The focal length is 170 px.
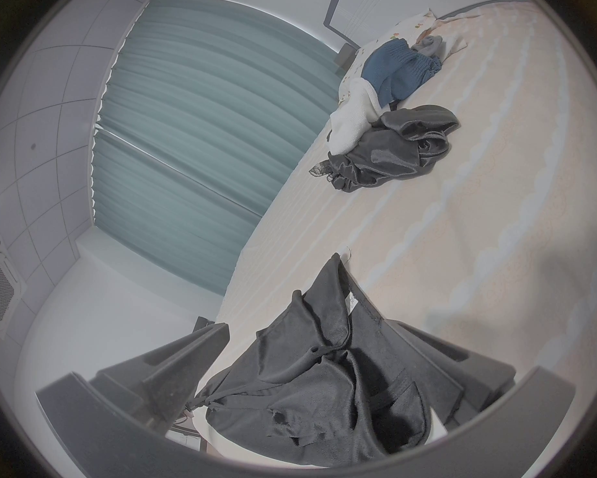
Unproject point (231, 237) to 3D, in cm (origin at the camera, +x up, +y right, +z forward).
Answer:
(2.0, -79.1, 191.5)

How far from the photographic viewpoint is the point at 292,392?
0.15m

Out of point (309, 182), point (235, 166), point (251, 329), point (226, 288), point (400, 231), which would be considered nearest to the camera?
point (400, 231)

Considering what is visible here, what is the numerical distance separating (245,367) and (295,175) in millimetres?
987

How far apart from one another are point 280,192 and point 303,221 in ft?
2.81

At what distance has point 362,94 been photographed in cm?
23.7

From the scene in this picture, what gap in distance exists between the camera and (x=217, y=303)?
2375mm

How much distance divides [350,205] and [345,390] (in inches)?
10.21

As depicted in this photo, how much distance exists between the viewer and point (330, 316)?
0.607ft

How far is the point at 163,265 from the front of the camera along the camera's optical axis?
6.678 feet

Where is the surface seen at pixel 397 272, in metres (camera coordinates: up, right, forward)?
(-0.033, 0.096, 0.146)

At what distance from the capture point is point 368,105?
0.24 meters

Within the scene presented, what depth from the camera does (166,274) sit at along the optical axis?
2.13m

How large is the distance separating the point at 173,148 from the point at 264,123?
94.9cm

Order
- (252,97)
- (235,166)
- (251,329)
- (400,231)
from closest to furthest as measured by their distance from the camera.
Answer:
1. (400,231)
2. (251,329)
3. (252,97)
4. (235,166)

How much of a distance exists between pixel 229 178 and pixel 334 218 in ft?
5.12

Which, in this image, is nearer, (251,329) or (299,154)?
(251,329)

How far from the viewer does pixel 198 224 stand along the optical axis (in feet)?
5.88

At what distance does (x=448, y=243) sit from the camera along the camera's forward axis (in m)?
0.11

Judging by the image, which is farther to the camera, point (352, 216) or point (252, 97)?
point (252, 97)

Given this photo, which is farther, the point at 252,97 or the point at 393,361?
the point at 252,97

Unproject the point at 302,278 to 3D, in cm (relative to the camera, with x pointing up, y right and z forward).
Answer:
(-7.3, 0.8, 30.5)

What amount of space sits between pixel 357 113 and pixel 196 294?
2.82 m
